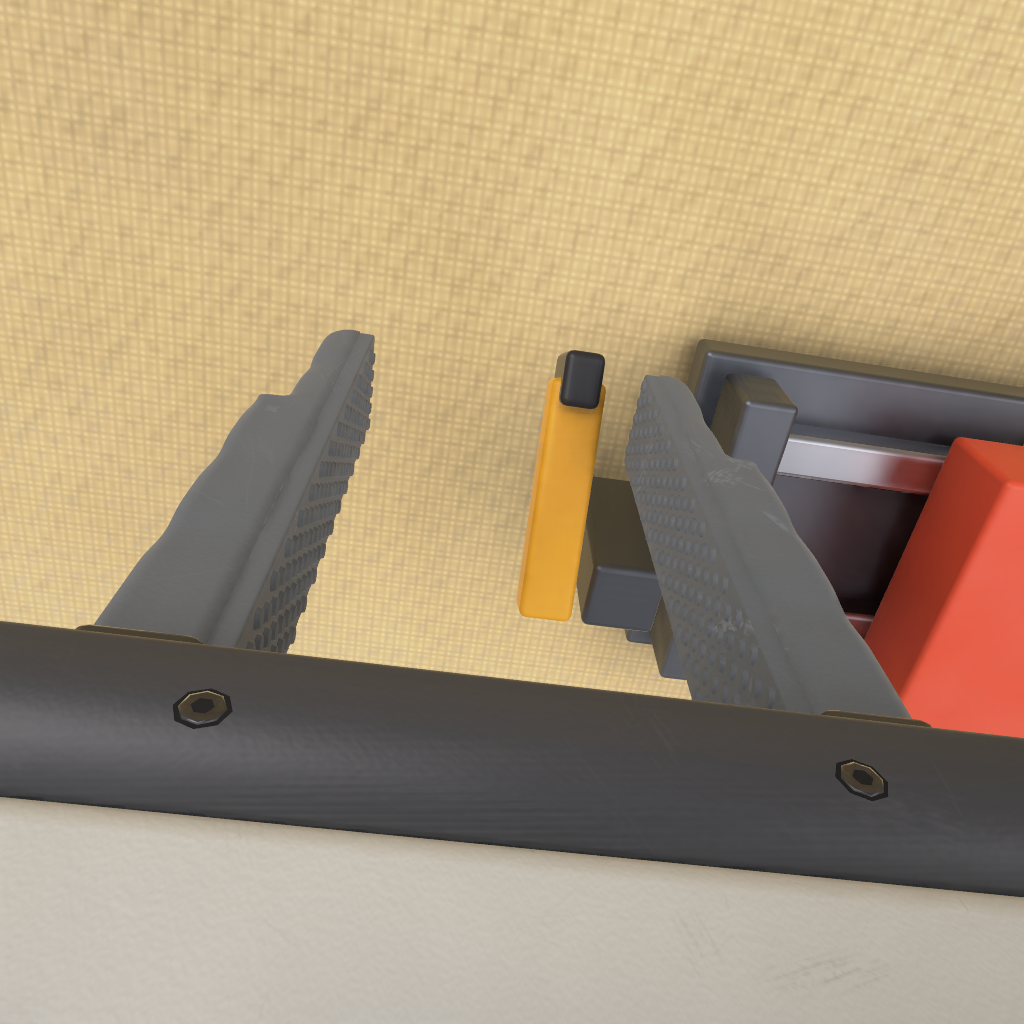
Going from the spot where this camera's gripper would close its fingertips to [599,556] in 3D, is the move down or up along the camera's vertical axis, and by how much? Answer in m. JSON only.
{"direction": "down", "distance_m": 0.039}

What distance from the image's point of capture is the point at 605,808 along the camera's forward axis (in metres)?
0.07

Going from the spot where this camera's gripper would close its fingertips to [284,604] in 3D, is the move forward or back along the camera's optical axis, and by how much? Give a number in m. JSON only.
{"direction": "back", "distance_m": 0.087}

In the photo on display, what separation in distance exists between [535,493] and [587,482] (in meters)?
0.01

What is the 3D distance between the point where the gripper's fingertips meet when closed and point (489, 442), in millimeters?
73

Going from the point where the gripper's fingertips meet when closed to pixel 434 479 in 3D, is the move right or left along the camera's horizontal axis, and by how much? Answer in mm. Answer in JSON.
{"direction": "left", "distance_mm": 25}

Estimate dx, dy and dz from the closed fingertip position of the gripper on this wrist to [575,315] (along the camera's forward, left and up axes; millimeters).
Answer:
(52, -21, 33)

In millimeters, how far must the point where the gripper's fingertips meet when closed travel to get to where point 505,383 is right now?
64

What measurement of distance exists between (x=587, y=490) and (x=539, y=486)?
12mm

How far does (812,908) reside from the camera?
0.204 feet

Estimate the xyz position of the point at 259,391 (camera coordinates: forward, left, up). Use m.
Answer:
(0.270, 0.081, 0.039)

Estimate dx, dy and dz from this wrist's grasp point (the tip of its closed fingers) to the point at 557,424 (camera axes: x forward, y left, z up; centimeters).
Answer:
(0.6, -1.3, -0.5)

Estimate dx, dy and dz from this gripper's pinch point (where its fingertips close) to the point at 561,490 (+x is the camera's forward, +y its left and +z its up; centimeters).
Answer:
(0.9, -1.5, -2.2)

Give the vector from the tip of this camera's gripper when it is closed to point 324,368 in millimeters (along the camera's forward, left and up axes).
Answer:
(-34, 37, 2)

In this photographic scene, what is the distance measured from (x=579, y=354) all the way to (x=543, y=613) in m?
0.07

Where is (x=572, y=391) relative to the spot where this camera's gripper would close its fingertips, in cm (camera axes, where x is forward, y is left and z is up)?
(0.1, -1.7, 0.2)

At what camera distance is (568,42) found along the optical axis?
22.3 cm

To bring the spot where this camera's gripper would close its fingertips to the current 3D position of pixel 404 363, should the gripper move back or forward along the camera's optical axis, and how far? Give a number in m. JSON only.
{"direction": "forward", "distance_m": 0.059}

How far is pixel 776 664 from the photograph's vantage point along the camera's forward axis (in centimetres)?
10.8

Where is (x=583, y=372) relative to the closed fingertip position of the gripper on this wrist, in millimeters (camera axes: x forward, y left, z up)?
(1, -20, 7)
